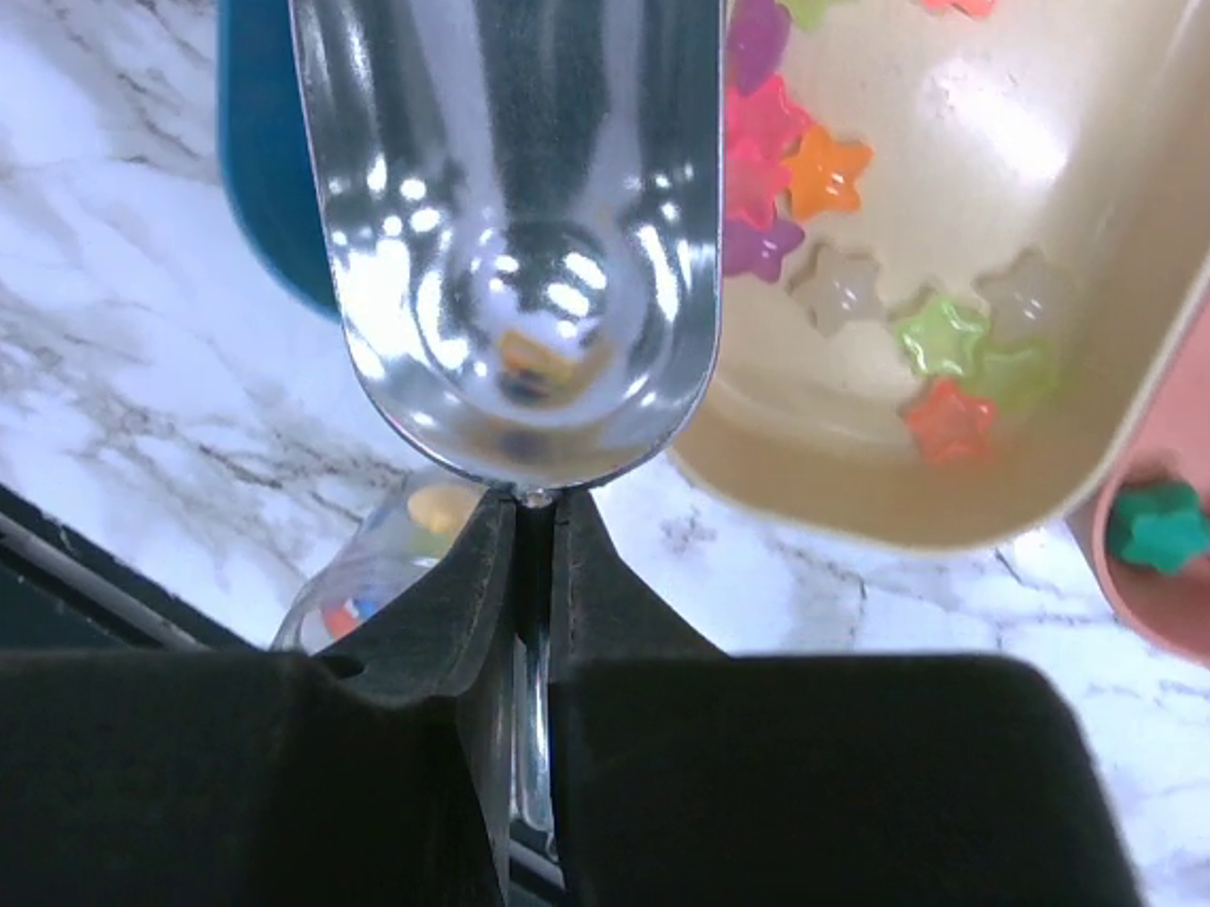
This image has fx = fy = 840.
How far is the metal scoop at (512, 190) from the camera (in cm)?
12.3
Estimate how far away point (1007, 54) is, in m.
0.179
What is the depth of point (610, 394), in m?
0.131
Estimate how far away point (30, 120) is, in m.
0.241
